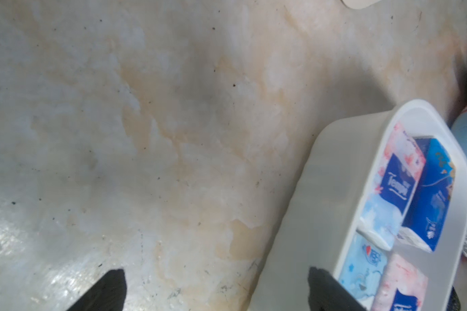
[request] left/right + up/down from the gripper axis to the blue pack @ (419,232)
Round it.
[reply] 15 centimetres right, then 4 centimetres down
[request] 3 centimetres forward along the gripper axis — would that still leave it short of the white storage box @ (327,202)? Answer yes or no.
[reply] yes
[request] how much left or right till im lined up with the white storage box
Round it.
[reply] 7 centimetres right
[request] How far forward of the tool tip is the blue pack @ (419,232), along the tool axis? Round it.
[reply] 6 centimetres
